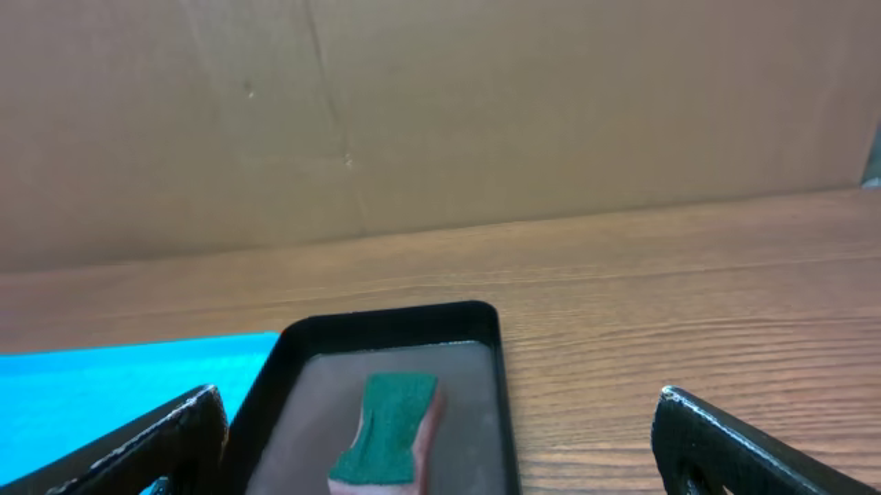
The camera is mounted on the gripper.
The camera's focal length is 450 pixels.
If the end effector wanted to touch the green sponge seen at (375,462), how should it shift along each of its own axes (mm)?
left 38 millimetres, down 162 millimetres, forward 120 millimetres
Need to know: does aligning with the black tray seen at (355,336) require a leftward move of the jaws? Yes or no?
yes
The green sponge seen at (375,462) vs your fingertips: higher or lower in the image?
lower
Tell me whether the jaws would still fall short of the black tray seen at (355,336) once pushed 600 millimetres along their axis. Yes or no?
no
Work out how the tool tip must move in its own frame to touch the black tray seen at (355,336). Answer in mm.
left 75 millimetres, down 171 millimetres, forward 261 millimetres
